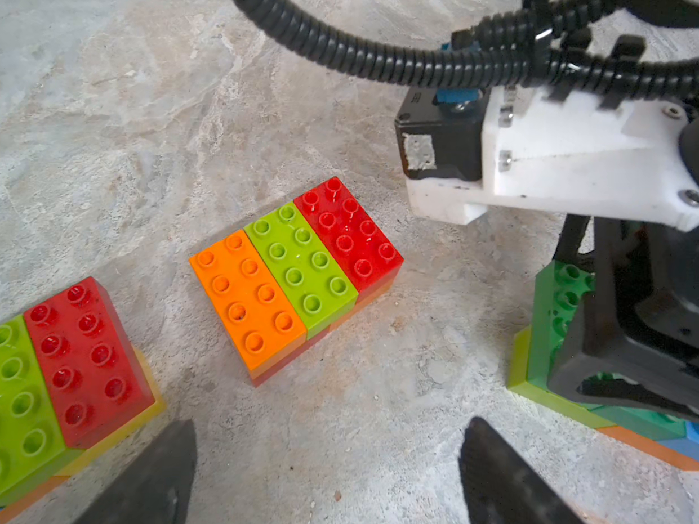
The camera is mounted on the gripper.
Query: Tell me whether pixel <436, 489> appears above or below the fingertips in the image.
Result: Below.
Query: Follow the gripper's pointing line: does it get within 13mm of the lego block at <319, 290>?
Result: No.
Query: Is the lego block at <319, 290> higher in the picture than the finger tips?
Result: Yes.
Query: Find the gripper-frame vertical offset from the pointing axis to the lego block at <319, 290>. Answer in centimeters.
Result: Down by 2.8cm.
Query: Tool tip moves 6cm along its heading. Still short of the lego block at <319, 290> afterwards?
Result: Yes.
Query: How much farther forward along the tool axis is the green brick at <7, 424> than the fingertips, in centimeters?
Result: 3.8cm.
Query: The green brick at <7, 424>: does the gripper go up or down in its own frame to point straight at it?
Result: Down.
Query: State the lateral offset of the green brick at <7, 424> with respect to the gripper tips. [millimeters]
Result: Left by 129mm.
